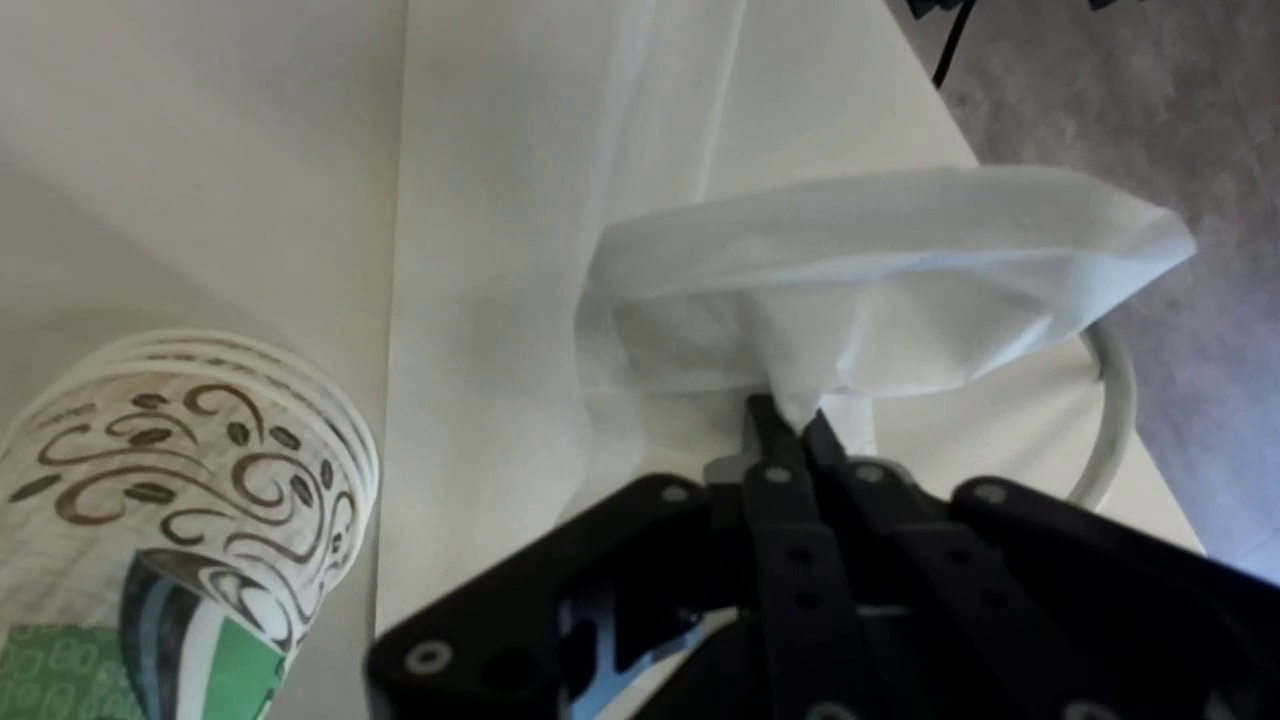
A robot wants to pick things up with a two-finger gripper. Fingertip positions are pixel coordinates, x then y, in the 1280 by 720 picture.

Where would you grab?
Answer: [[1030, 399], [1135, 438]]

